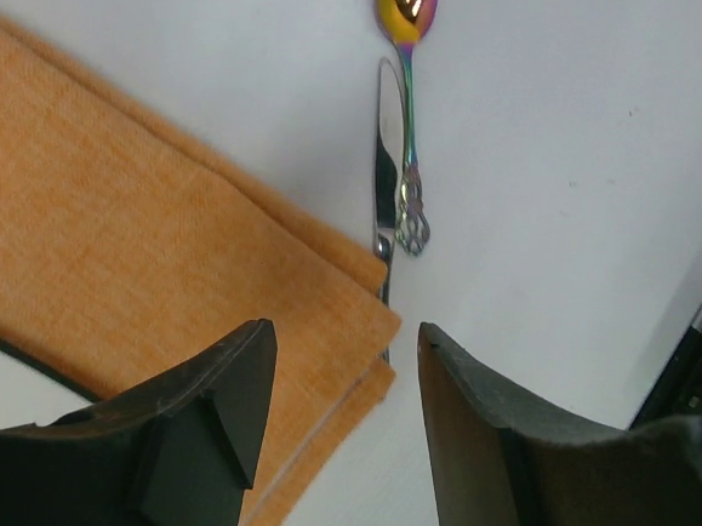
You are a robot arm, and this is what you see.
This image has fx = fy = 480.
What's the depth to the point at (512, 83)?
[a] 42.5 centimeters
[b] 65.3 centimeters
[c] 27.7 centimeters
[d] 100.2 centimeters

[c] 27.7 centimeters

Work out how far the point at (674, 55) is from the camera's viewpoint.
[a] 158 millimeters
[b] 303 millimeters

[b] 303 millimeters

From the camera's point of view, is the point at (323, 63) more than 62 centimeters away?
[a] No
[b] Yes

[a] No

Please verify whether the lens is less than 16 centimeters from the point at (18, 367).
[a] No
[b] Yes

[a] No

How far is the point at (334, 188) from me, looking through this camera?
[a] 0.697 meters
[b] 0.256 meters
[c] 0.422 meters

[b] 0.256 meters

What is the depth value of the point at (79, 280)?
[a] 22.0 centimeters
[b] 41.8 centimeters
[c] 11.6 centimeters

[a] 22.0 centimeters

